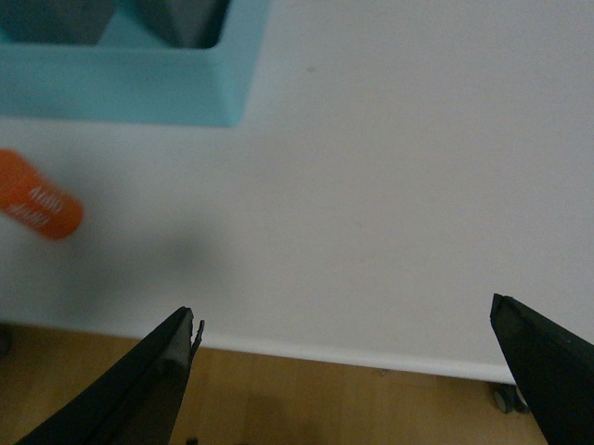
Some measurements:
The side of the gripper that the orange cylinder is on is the left.
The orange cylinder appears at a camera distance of 31.1 cm.
